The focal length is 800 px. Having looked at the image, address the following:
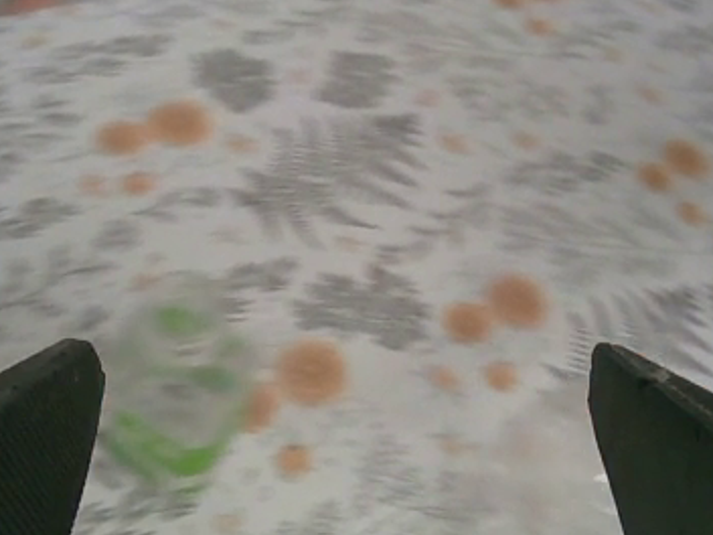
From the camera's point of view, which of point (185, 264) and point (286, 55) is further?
point (286, 55)

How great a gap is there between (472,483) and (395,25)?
0.365m

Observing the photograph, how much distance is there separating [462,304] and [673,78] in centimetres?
32.1

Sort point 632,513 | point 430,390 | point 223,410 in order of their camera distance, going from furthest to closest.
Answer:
point 430,390, point 223,410, point 632,513

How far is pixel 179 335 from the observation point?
45.1cm

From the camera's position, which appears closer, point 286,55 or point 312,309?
point 312,309

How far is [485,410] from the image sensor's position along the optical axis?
1.549 ft

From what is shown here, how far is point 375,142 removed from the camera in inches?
22.11

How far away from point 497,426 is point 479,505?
49 mm

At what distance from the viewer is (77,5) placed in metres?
0.565

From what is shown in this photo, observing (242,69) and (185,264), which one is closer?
(185,264)

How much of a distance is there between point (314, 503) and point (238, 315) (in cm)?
11.7

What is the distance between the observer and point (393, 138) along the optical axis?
0.566 m

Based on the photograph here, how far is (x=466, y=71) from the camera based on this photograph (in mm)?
621

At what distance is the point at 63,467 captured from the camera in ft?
0.431

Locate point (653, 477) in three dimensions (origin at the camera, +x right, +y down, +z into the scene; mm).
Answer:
(43, 30, 116)

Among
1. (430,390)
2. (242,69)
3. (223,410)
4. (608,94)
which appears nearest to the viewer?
(223,410)

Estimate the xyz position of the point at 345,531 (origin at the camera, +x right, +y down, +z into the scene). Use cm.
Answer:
(-0.6, 13.8, 41.6)

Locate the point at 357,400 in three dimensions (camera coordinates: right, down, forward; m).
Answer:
(0.000, 0.076, 0.456)

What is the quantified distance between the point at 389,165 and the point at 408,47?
0.403ft

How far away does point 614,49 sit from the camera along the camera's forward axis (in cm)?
67.8

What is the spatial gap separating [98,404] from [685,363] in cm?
45.9

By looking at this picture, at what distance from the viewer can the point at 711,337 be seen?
54.0 cm
